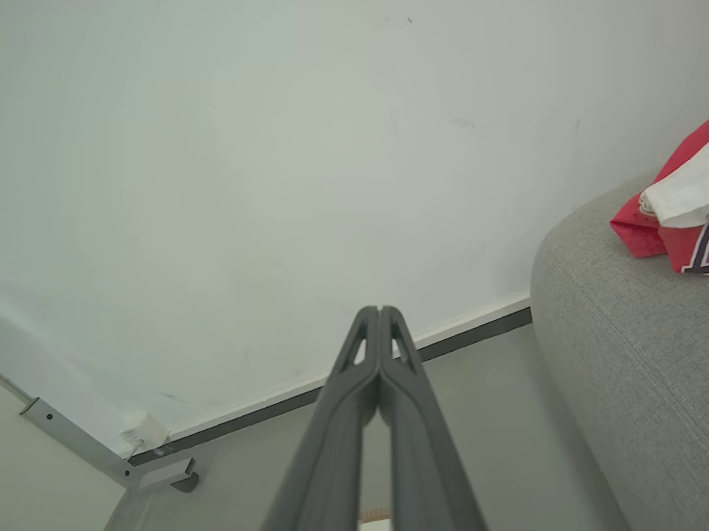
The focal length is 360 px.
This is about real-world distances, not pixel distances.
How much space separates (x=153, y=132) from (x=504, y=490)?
2.579 ft

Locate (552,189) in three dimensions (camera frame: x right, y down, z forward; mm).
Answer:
(337, -131, 597)

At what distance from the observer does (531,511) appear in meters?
0.444

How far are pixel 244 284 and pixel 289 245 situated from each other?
13.4 centimetres

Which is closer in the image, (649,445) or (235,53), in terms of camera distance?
(649,445)

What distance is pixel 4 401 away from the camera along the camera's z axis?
2.397 ft

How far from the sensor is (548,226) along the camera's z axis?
2.059ft

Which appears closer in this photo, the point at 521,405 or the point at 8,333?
the point at 521,405

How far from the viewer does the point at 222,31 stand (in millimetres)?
547

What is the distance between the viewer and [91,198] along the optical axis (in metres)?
0.688

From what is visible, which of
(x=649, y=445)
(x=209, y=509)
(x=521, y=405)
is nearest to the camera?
(x=649, y=445)

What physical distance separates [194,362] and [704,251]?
0.914 metres

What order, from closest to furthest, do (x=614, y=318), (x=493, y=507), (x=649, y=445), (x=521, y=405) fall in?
(x=649, y=445), (x=614, y=318), (x=493, y=507), (x=521, y=405)

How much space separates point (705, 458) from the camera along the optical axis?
16.5cm

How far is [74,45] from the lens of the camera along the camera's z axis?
1.883 ft

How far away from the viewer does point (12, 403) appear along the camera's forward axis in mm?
741

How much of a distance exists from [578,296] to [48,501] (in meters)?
1.017

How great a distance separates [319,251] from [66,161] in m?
0.459

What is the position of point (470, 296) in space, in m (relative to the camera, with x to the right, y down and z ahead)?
(0.232, 0.063, 0.709)

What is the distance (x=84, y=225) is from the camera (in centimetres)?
71.5

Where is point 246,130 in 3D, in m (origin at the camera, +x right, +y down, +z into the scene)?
(-0.173, -0.215, 0.607)

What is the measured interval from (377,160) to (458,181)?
0.140 metres

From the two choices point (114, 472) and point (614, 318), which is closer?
point (614, 318)
